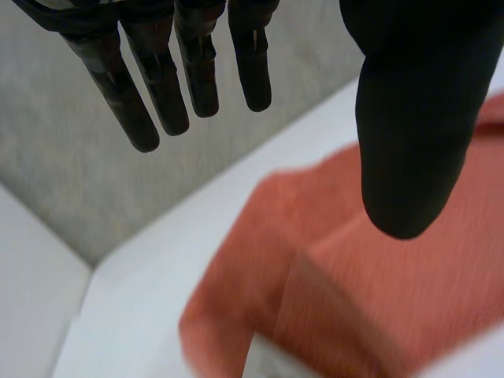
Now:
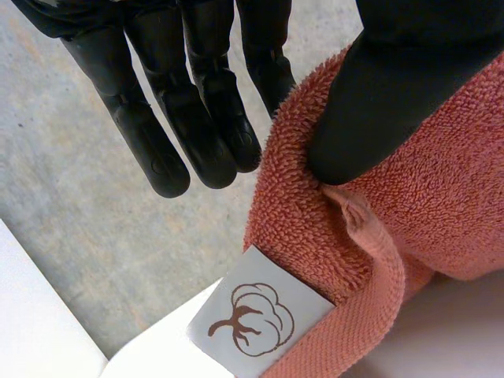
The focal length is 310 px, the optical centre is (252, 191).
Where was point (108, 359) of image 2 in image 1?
[92, 267]
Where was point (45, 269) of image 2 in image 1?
[6, 182]
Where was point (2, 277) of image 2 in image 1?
out of view
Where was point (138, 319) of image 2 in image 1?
[119, 230]
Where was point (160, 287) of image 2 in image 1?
[139, 197]
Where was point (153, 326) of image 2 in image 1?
[136, 236]
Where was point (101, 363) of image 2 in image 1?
[87, 272]
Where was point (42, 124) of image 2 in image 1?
out of view
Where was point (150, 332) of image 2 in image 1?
[133, 242]
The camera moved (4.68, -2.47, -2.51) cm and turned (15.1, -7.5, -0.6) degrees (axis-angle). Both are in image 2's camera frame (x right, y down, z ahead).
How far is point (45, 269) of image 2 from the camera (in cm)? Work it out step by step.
Same point in image 1: (6, 182)
Lens distortion: small
Without the rotation = (6, 182) rotated by (-15.1, 7.5, 0.6) degrees = (61, 260)
Parallax in x = 61 - 45 = 16 px
Pixels from centre = 61 - 252 = -191 px
Depth = (focal length * move right - pixels from centre * move ahead) / parallax = (310 * 4.68 - (-191) * (-2.51)) / 16 = (1450.8 - 479.41) / 16 = 971.39 / 16 = 60.7 cm
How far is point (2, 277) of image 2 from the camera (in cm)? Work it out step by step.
Same point in image 1: out of view, so can't triangulate
Estimated depth: about 49.3 cm
